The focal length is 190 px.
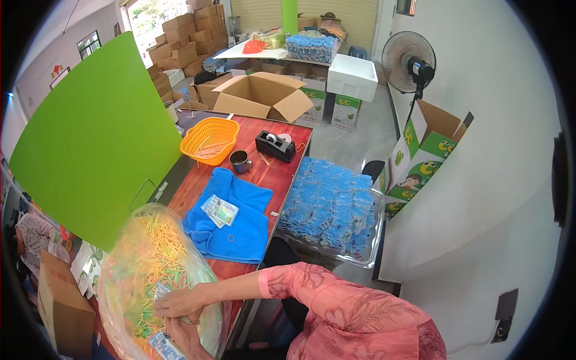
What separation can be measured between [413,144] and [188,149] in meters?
0.951

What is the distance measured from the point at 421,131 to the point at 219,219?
2.646 feet

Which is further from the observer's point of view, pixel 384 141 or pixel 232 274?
pixel 384 141

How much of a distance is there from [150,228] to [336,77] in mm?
1578

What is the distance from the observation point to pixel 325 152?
150.0 centimetres

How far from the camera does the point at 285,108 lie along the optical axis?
0.864 metres

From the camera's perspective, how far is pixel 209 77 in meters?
1.641

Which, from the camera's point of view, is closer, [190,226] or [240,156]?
[190,226]

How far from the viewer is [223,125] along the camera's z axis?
75.1 centimetres

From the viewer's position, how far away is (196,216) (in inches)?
21.75

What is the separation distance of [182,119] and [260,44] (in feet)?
3.545

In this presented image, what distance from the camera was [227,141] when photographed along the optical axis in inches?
30.10

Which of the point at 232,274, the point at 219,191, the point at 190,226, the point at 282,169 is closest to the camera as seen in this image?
the point at 232,274

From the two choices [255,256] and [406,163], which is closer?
[255,256]

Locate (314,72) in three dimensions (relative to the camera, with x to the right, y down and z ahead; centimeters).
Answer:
(31.0, -106.9, 159.5)

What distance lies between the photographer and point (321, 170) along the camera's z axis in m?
0.775

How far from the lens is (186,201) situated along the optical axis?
62.2 cm

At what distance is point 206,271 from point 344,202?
1.704 feet

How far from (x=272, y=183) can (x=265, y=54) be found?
1.363 meters

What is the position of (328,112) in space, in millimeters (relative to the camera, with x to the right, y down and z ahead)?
(415, -620, 1597)

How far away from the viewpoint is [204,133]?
0.758m

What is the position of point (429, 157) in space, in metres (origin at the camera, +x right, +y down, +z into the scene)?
(0.610, -0.094, 0.595)

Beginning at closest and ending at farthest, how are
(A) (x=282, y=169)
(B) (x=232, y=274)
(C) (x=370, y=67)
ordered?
(B) (x=232, y=274)
(A) (x=282, y=169)
(C) (x=370, y=67)
